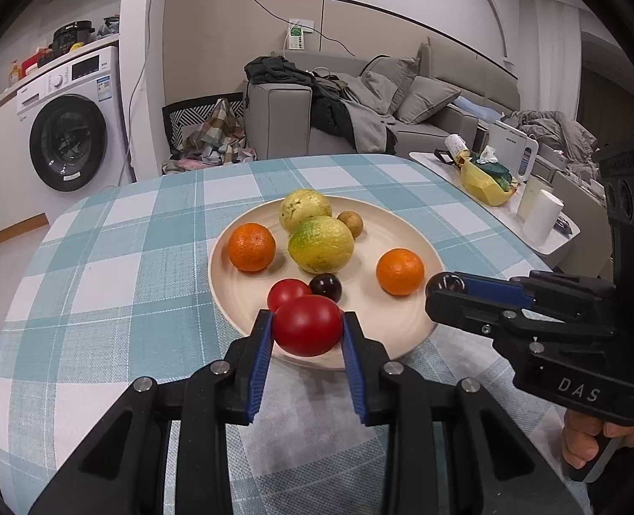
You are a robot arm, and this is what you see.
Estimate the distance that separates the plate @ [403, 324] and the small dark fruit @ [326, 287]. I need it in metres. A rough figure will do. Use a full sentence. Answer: The actual distance between the plate @ [403, 324] and the small dark fruit @ [326, 287] is close to 0.08 m.
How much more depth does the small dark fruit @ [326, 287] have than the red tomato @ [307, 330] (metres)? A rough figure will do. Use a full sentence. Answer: Seen from the camera, the small dark fruit @ [326, 287] lies further off than the red tomato @ [307, 330] by about 0.10 m.
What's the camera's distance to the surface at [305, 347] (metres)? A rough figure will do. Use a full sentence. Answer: The distance from the camera to the surface at [305, 347] is 0.11 m.
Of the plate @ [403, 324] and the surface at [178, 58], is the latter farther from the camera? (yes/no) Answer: yes
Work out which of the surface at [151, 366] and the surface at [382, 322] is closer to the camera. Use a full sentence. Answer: Of the two, the surface at [151, 366] and the surface at [382, 322], the one nearest the camera is the surface at [151, 366].
